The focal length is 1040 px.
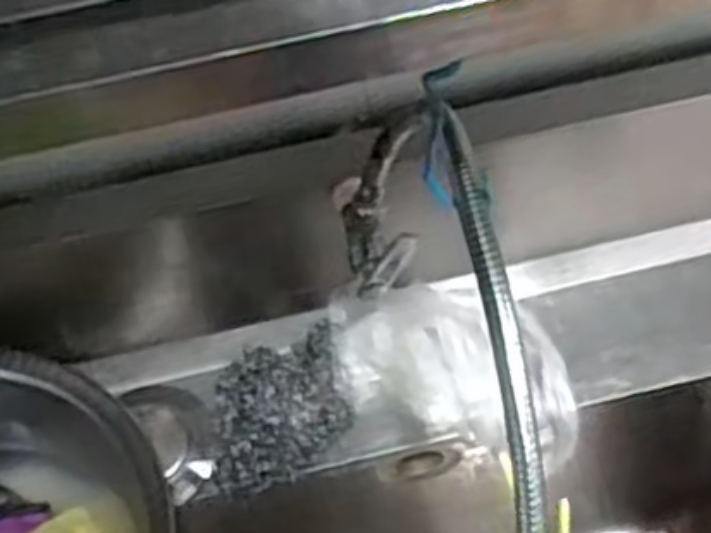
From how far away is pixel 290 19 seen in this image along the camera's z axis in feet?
1.209

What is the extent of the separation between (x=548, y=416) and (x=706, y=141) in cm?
29.2

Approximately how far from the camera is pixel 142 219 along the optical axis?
32.92 inches

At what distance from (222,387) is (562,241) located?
31.8 cm

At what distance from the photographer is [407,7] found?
0.362 metres

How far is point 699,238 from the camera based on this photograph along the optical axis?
0.893 meters

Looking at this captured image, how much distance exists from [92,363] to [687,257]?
0.504m

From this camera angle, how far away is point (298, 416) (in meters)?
0.778

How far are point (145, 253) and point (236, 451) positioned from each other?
0.571ft

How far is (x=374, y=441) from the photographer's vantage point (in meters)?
0.819

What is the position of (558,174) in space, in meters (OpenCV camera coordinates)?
(0.175, -0.079, 0.895)

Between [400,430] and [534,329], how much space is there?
134 mm

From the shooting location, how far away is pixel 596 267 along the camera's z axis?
0.884m

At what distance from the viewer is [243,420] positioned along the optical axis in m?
0.803

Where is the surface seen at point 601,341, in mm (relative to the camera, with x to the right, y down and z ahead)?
(201, 61, 834)

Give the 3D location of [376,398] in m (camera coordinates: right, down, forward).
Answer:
(0.017, 0.104, 0.818)

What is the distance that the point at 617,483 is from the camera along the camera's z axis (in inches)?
39.77
